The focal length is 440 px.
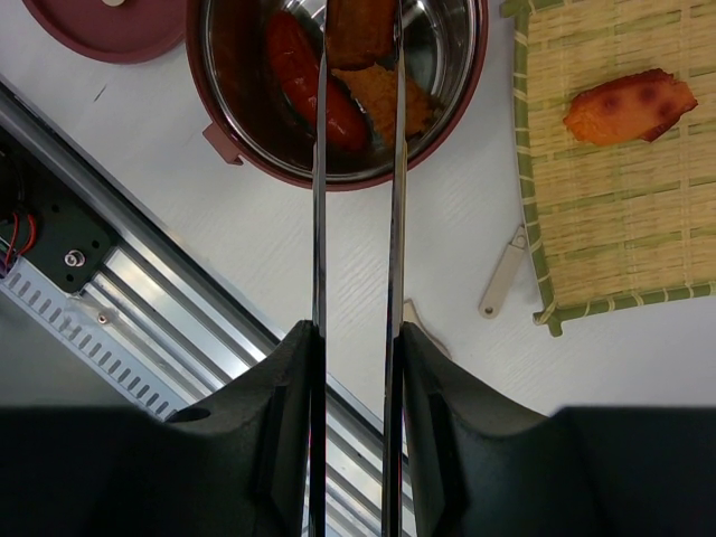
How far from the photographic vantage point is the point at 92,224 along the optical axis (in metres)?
0.34

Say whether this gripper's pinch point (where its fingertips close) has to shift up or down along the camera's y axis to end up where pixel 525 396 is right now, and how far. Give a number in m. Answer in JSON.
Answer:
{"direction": "down", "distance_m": 0.079}

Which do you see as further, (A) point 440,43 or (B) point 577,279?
(B) point 577,279

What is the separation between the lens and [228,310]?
0.35 m

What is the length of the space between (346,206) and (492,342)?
153mm

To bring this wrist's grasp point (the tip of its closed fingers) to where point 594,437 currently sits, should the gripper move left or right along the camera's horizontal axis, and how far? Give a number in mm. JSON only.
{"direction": "right", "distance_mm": 19}

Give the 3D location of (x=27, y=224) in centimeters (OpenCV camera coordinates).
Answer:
(-26.3, -3.9, 34.0)

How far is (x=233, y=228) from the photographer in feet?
1.10

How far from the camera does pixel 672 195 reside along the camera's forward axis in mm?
289

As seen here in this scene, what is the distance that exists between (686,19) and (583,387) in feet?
0.84

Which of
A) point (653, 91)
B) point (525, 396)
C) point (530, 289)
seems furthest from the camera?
point (525, 396)

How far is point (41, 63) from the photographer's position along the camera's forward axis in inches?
12.36

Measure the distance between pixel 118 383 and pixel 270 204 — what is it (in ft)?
0.72

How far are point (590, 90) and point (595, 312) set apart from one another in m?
0.15

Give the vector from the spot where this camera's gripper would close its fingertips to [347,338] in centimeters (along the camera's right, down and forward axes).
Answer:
(-1.0, 3.3, 20.1)

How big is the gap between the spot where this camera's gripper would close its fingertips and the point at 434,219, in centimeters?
18.4

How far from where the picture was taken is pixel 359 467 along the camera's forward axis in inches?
15.12

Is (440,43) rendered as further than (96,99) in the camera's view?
No

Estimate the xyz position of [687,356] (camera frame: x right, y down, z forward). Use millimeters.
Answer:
(243, 62, 324)

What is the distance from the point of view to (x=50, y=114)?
0.33 metres

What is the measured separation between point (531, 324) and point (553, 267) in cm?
5.2

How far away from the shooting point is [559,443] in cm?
3.4

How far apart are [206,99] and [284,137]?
64 mm

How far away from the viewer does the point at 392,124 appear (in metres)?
0.27

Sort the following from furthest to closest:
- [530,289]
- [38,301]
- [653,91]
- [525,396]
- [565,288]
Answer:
[38,301] > [525,396] > [530,289] > [565,288] > [653,91]

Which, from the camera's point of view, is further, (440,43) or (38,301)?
(38,301)

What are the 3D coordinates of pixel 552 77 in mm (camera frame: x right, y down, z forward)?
(119, -123, 273)
